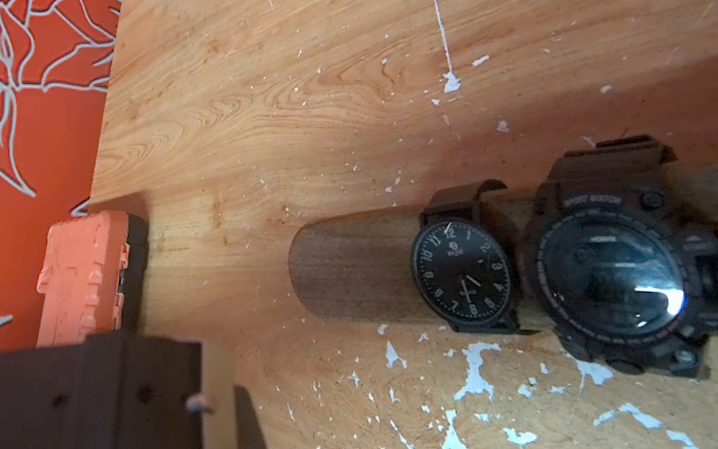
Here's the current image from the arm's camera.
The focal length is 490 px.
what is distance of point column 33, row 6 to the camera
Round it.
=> Estimated at 0.62 metres.
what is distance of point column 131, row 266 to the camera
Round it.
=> Estimated at 0.46 metres.
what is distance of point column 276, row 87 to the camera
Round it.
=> Estimated at 0.41 metres.
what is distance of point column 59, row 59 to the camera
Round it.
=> Estimated at 0.65 metres.
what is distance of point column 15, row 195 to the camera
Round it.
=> Estimated at 0.61 metres.
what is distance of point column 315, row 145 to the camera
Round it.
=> Estimated at 0.37 metres.
